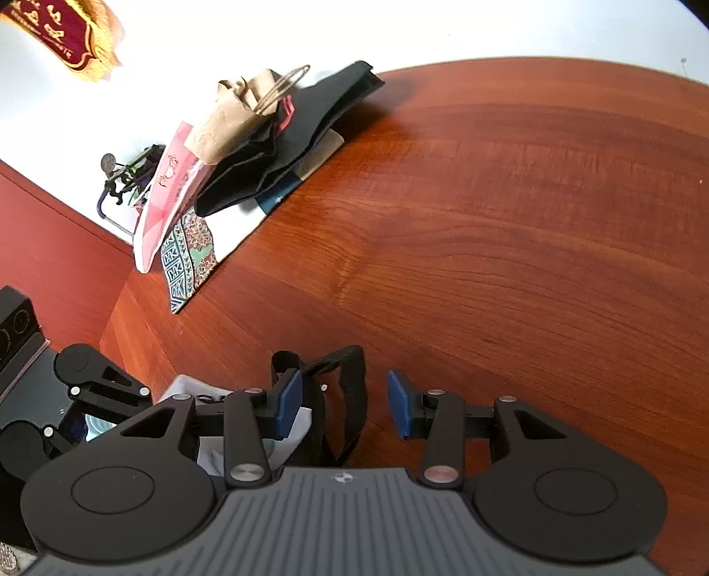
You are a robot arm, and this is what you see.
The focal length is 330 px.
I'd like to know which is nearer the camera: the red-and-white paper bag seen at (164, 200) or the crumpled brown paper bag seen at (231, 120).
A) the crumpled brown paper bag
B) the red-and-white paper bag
A

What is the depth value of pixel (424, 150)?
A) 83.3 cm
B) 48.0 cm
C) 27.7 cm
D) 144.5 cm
C

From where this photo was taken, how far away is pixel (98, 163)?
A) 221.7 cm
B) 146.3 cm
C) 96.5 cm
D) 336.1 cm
B

